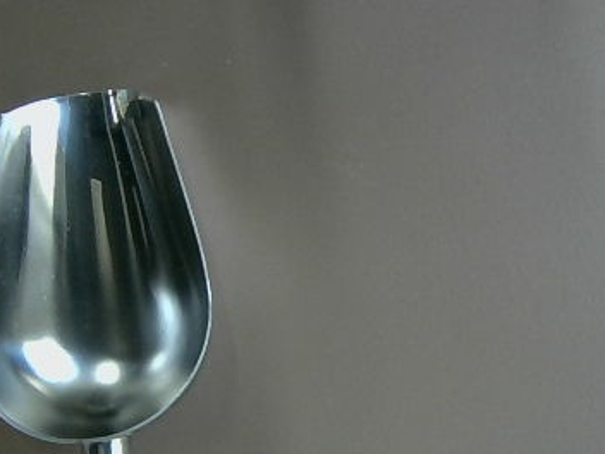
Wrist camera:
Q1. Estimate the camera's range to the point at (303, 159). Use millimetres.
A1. 351 mm, roughly.

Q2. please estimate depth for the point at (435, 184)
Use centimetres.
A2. Roughly 34.5 cm from the viewpoint.

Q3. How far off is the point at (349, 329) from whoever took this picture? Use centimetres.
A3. Depth: 34.7 cm.

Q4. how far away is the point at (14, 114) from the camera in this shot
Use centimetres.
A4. Maybe 35.0 cm.

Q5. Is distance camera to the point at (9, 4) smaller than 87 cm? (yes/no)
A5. yes

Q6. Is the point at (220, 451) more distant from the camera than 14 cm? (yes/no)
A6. yes

